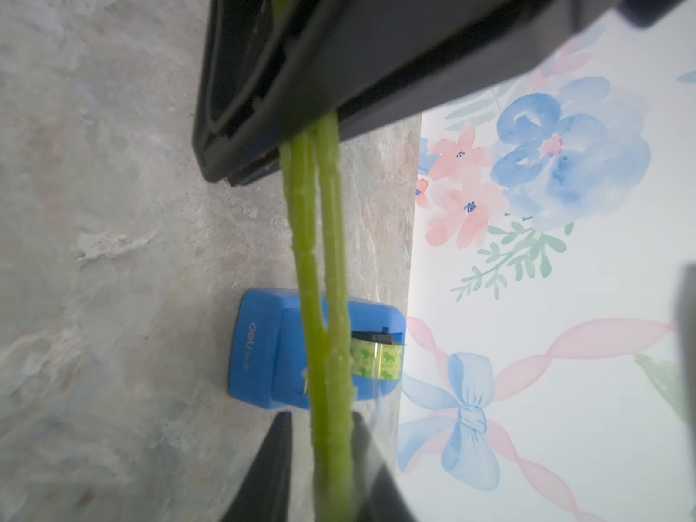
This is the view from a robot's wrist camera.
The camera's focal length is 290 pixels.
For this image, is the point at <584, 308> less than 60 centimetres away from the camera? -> yes
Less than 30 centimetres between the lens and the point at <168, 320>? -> yes
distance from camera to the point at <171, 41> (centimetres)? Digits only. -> 10.8
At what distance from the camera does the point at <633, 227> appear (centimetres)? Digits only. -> 31.5
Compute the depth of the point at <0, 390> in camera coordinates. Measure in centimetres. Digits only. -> 7.3
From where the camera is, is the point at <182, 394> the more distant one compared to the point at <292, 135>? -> yes
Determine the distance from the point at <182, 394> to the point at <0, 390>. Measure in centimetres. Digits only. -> 5.7
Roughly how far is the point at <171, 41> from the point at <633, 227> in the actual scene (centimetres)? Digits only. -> 40.8
